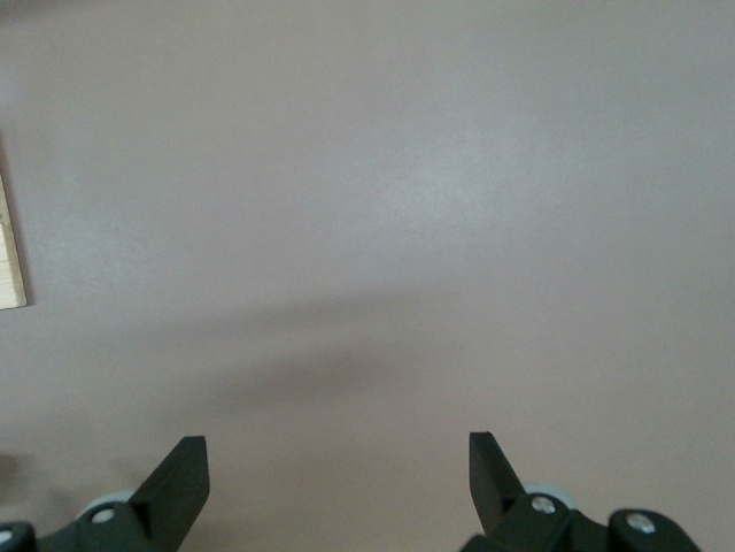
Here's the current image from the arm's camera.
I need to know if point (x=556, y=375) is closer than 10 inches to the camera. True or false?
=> False.
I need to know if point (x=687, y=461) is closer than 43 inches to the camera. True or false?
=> True.
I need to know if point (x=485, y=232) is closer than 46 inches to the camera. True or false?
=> True.
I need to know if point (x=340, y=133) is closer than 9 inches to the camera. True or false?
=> False.
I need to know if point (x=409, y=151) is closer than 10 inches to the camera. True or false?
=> False.
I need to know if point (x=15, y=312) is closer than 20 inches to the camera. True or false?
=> False.
